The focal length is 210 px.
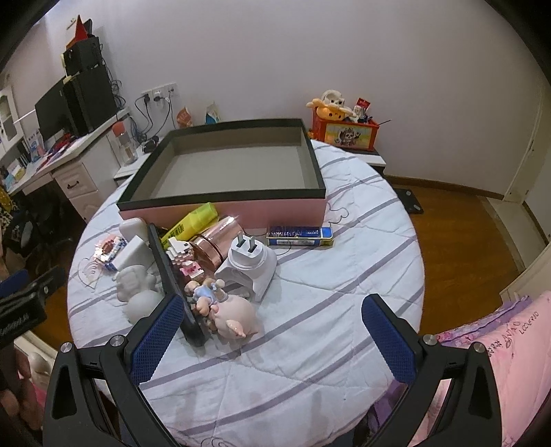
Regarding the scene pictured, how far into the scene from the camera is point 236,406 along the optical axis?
141 mm

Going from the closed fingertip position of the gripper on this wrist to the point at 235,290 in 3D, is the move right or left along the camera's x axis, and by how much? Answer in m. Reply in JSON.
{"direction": "left", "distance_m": 0.040}

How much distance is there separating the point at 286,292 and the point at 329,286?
47mm

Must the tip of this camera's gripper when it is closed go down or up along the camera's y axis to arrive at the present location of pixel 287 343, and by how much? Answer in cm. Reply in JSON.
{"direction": "down", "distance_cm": 6.4}

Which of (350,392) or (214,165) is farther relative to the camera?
(214,165)

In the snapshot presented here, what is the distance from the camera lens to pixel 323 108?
853 millimetres

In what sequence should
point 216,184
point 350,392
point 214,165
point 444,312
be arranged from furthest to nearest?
point 444,312 → point 214,165 → point 216,184 → point 350,392

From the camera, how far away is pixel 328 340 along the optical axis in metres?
0.180

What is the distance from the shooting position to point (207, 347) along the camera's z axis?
179 mm

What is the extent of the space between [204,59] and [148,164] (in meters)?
0.976

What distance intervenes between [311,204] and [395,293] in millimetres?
144

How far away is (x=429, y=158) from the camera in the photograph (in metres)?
1.266

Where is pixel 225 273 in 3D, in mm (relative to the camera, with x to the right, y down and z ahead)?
(-48, 39, 214)

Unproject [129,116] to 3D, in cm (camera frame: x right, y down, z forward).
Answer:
(-91.2, -76.7, 96.9)

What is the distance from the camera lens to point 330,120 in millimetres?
898

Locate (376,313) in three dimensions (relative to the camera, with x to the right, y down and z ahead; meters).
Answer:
(0.051, 0.038, 0.090)

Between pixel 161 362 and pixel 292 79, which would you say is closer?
pixel 161 362

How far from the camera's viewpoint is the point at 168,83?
0.886 meters

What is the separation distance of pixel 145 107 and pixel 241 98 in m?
0.613

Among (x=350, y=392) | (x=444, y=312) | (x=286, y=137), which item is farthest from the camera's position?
(x=444, y=312)

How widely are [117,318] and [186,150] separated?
36.2 cm

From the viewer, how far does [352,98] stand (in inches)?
39.25

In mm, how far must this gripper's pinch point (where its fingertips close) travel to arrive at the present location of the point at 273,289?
92

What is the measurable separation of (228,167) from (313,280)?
25.1 centimetres

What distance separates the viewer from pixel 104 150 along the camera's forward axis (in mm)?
811

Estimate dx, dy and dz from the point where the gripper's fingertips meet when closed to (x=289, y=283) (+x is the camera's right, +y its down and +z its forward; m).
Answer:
(0.018, 0.014, 0.093)
